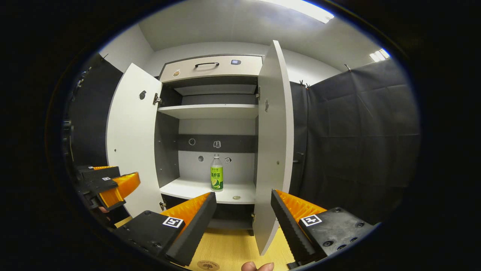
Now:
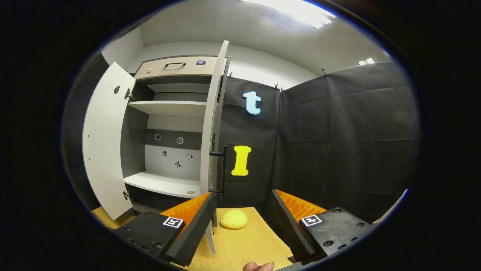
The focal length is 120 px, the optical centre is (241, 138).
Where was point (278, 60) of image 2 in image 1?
[295, 54]
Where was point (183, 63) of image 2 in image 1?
[216, 63]
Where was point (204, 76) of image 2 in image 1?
[242, 76]
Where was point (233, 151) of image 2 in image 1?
hidden
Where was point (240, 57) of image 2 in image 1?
[257, 54]
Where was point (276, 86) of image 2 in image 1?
[301, 82]
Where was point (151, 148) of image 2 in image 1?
[185, 154]
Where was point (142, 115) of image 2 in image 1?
[173, 120]
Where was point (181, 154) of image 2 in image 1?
[219, 158]
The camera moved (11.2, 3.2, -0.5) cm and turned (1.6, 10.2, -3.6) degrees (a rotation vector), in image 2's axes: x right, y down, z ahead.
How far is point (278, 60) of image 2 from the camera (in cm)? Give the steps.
Match in image 1: (295, 54)
Lens distortion: too large to triangulate
Depth ≈ 197.4 cm
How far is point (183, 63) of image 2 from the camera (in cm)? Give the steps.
Match in image 1: (216, 63)
Lens distortion: too large to triangulate
Depth ≈ 43.2 cm
